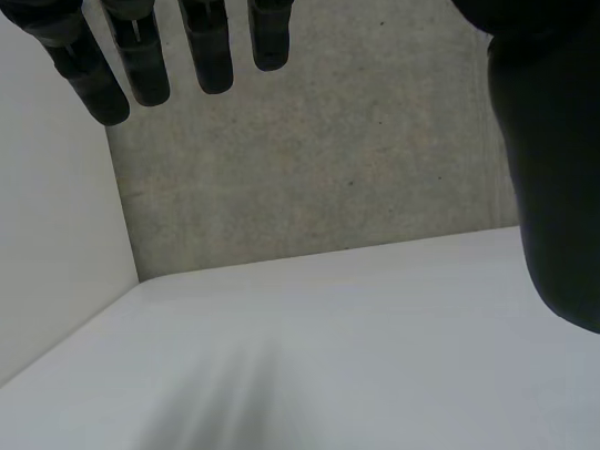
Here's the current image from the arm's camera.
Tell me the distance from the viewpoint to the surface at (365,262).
About 58.4cm
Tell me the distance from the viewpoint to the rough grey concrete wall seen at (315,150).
About 65.4cm
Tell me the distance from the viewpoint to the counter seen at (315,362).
About 32.0cm
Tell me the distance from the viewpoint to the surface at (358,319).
About 38.9cm
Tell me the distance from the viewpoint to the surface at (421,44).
About 62.3cm
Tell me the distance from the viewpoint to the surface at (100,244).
About 58.5cm
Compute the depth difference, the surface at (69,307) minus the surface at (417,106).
About -14.9cm
